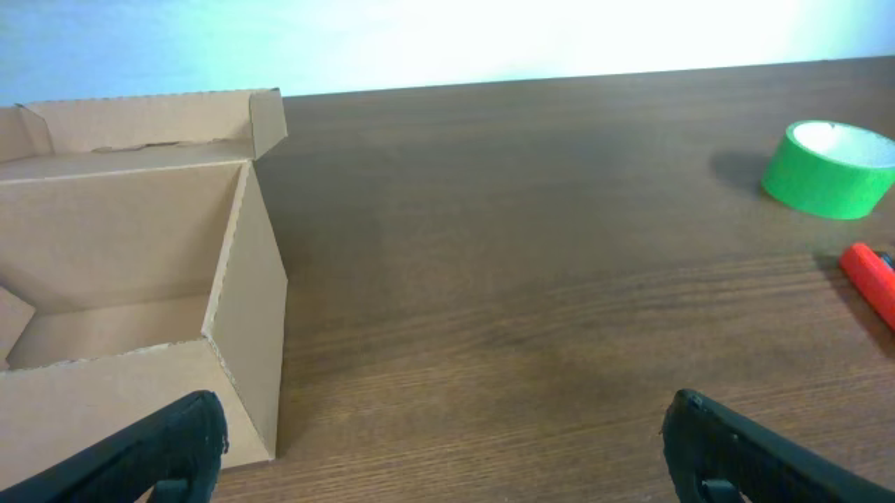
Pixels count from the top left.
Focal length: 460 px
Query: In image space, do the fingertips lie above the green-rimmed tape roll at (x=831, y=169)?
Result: no
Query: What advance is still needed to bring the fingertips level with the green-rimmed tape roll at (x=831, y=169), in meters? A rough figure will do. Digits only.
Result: 0.29
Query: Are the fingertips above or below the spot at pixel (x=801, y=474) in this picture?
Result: above
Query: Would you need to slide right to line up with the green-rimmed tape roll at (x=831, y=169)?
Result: yes
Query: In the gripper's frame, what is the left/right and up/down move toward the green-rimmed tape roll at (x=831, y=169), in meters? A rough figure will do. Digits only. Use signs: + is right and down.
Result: 0.32, 0.03
